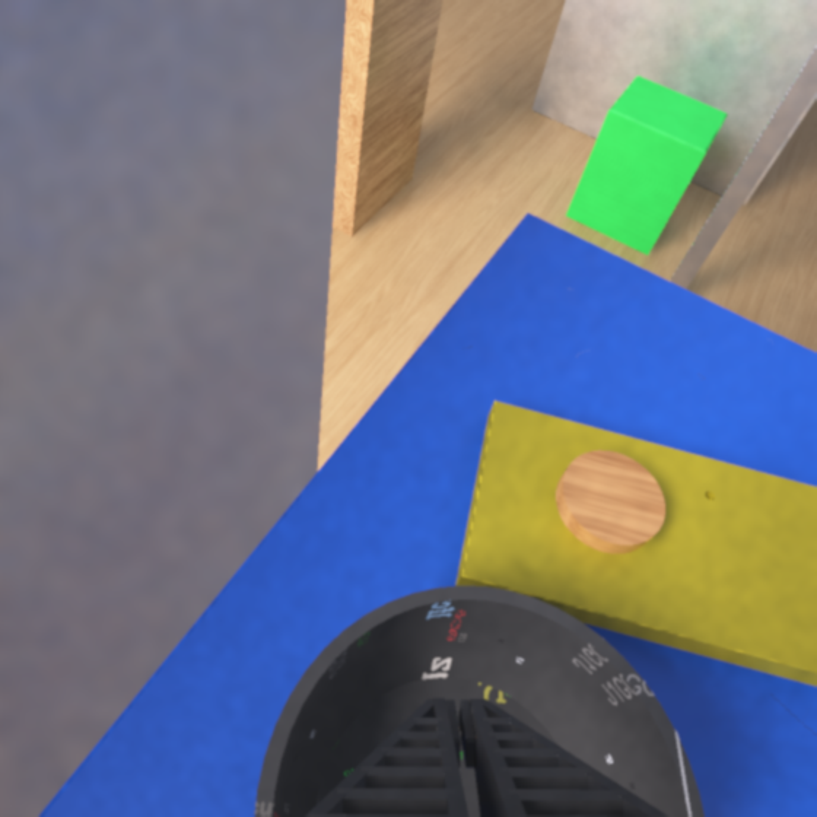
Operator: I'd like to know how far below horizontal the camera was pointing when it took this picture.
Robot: Approx. 54 degrees
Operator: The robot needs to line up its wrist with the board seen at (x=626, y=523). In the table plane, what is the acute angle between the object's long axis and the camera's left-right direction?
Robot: Approx. 13 degrees
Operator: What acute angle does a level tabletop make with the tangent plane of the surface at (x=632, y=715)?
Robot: Approx. 87 degrees
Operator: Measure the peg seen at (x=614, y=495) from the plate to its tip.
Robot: Approx. 0.9 cm
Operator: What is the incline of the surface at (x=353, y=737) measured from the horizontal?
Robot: Approx. 1 degree
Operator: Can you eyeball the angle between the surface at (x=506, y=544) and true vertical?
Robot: Approx. 90 degrees
